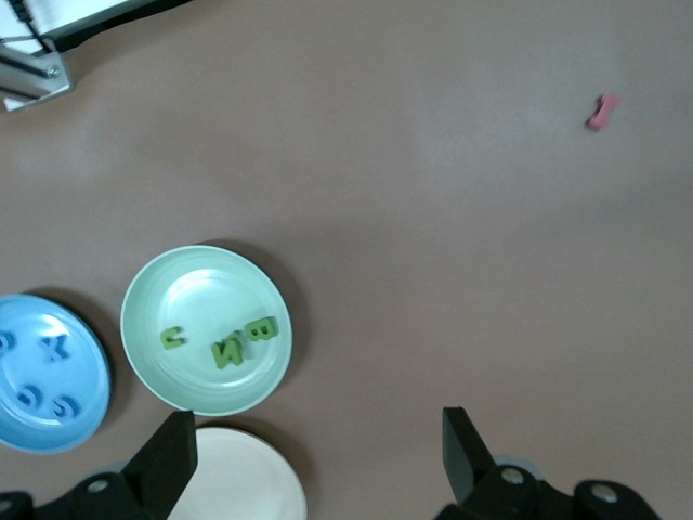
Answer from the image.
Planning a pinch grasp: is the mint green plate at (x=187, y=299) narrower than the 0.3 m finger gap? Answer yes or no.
yes

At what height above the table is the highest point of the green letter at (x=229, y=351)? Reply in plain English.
Its top is 0.021 m up.

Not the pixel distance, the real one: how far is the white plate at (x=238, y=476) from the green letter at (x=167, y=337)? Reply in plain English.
Approximately 0.193 m.

